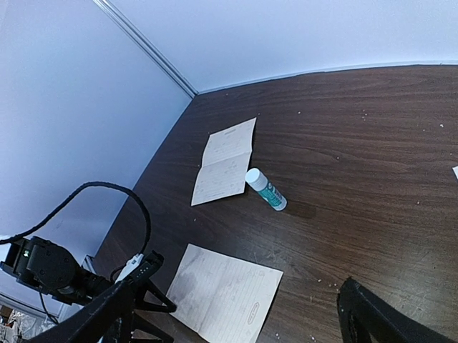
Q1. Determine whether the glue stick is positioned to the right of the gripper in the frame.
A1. Yes

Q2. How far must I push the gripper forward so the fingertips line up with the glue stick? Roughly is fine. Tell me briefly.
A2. Something like 229 mm.

